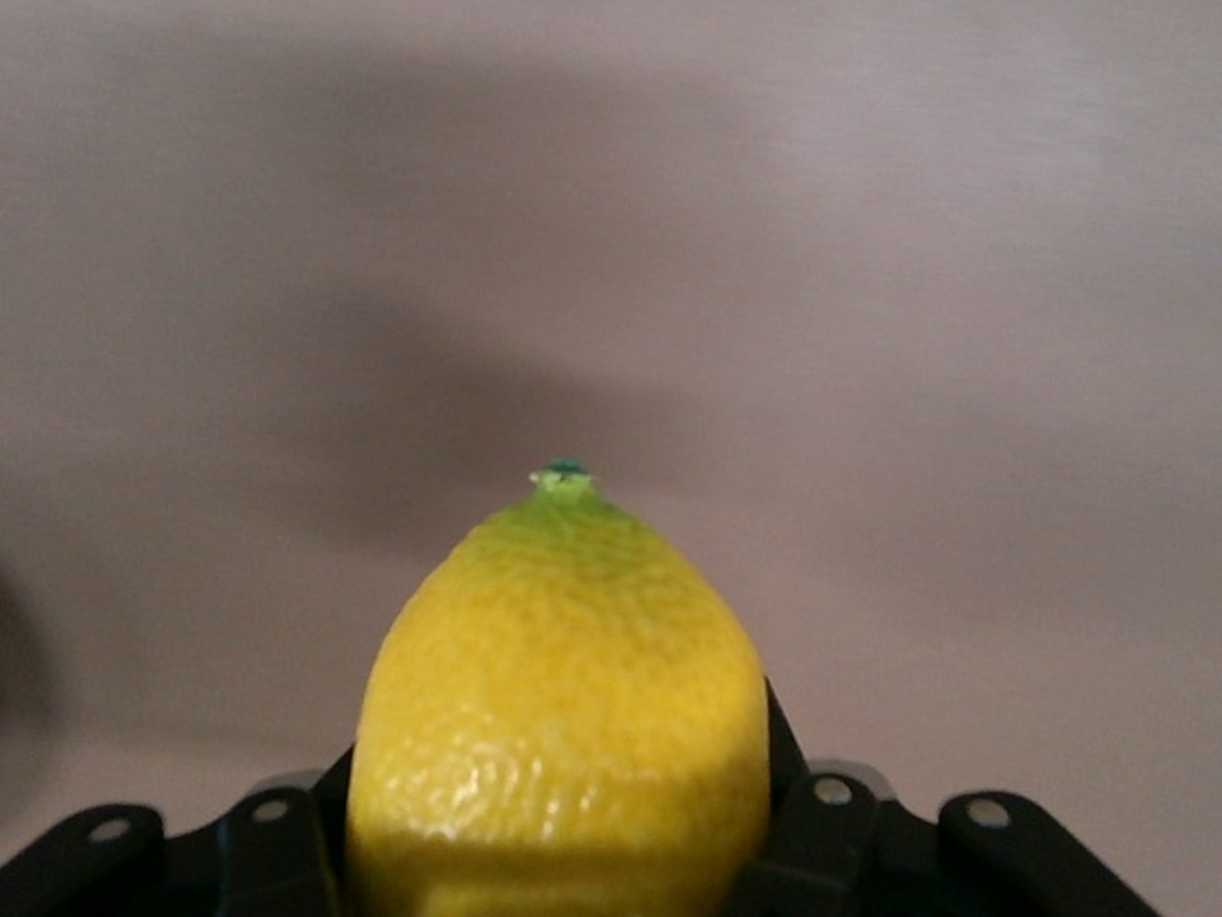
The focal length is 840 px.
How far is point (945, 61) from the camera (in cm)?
23.5
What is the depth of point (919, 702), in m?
0.310
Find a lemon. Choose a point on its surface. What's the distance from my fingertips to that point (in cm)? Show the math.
Where the fingertips would meet: pixel (587, 707), depth ≈ 16.4 cm
Lemon: pixel (562, 754), depth ≈ 9.6 cm
Forward = object depth - fingertip depth = 9.6 - 16.4 = -6.8 cm
Right of the fingertips ≈ 0.2 cm
Down from the fingertips ≈ -1.9 cm
Total distance = √(forward² + right² + down²) = √((-6.8)² + 0.2² + (-1.9)²) = 7.1 cm
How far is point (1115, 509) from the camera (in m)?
0.281
